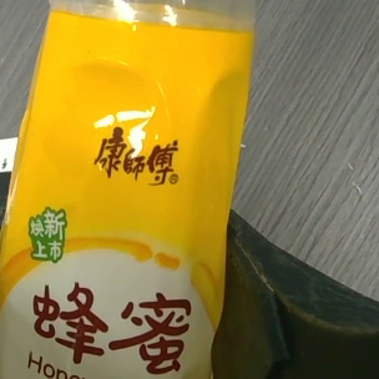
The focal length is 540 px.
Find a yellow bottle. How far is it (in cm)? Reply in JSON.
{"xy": [125, 218], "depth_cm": 8.8}
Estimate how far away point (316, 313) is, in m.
0.071
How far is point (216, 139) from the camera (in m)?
0.091
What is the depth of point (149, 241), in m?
0.089
